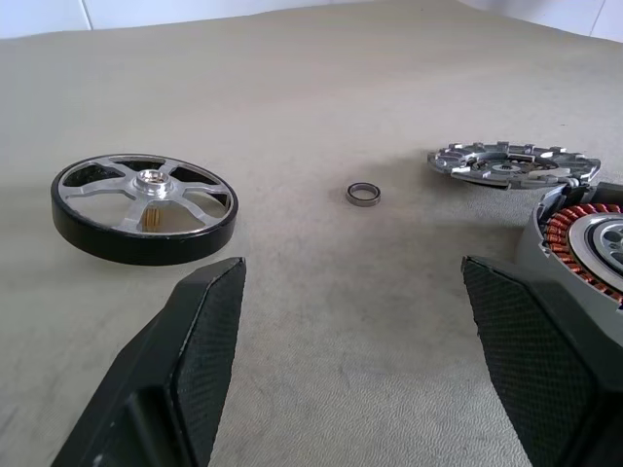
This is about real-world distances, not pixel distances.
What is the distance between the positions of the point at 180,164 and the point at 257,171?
0.155ft

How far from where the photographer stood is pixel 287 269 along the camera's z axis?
183mm

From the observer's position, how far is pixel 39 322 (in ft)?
0.51

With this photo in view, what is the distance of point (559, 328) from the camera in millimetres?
66

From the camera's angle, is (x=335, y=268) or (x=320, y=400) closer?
(x=320, y=400)

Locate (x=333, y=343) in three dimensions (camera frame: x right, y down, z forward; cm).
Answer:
(1.0, 4.4, 15.3)

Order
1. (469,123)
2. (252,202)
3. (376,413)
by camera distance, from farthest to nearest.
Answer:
(469,123) > (252,202) > (376,413)

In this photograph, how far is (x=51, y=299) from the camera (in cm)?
16.5

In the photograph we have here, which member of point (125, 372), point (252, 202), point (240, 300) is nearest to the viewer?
point (125, 372)

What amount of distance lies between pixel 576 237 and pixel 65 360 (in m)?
0.21

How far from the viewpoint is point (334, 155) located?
0.27 m

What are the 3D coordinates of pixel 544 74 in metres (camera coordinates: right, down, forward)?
(0.264, -0.180, 0.422)

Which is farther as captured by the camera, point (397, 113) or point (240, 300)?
point (397, 113)

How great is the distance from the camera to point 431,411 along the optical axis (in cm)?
13.3

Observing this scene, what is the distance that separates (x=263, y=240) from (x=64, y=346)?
9.6cm

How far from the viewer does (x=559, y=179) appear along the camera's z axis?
192mm

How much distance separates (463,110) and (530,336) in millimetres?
302

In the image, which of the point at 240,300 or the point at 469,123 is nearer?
the point at 240,300

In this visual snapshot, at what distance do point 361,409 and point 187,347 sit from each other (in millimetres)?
91

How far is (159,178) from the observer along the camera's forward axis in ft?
0.64

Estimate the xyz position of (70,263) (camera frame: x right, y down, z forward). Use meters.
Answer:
(-0.114, 0.014, 0.182)

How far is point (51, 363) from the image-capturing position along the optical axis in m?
0.14

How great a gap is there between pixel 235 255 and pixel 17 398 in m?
0.10
